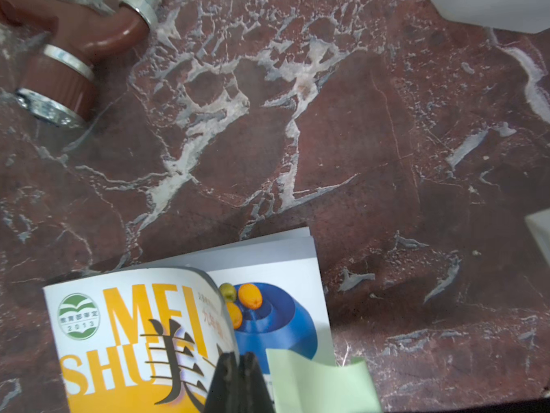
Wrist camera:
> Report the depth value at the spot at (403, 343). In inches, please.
About 7.9 inches.
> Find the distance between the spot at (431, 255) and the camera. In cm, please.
Maybe 20.4 centimetres.
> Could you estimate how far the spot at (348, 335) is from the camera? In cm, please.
It's 19.6 centimetres away.
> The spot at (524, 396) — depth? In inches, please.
Somewhere near 8.4 inches.
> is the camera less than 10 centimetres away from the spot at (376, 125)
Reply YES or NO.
NO
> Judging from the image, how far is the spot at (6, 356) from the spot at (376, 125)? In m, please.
Close to 0.297 metres.
